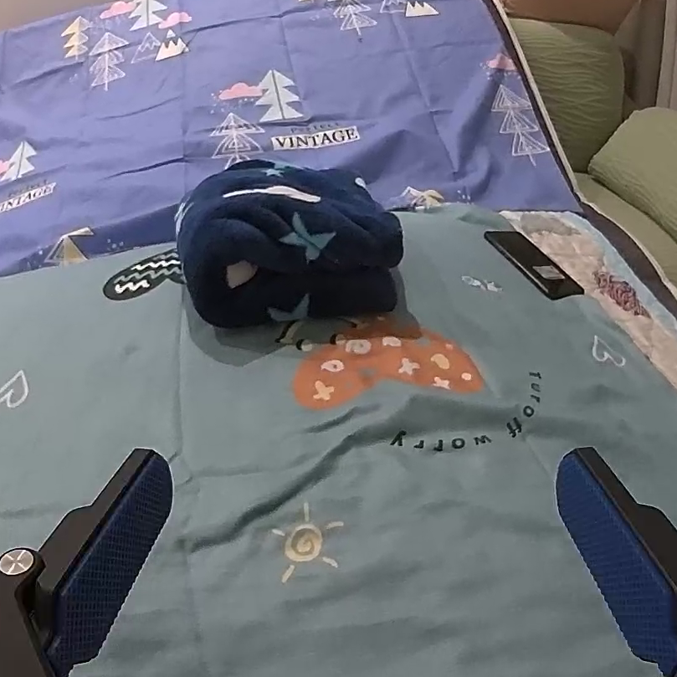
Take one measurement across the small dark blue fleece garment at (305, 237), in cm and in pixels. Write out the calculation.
True size ≈ 19.0 cm
Opposite edges: (177, 250), (400, 228)
Apparent size = √((400 − 177)² + (250 − 228)²) = 224 px
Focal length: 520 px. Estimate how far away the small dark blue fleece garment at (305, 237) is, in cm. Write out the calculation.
Depth = focal length × true size / apparent size = 520 × 19.0 / 224 = 44.1 cm
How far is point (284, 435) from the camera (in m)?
0.331
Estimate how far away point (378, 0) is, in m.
1.066
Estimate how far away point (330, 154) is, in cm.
88.7
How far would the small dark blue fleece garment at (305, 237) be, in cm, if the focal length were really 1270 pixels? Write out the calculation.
Depth = focal length × true size / apparent size = 1270 × 19.0 / 224 = 107.7 cm
